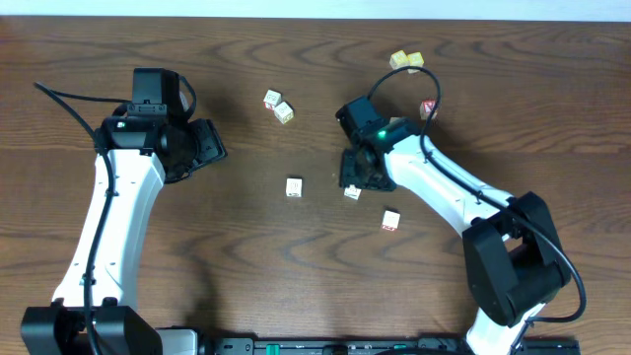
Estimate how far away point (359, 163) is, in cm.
76.7
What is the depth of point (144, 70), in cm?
58.1
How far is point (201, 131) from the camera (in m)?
0.699
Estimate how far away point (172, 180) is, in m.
0.731
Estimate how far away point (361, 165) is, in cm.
76.5
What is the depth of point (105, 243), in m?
0.439
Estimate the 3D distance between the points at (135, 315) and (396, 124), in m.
0.419
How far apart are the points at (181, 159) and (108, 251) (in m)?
0.233
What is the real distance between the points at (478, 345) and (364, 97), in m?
0.410
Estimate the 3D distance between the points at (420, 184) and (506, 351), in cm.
27.7
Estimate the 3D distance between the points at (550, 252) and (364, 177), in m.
0.351
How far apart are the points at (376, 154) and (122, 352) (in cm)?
39.6
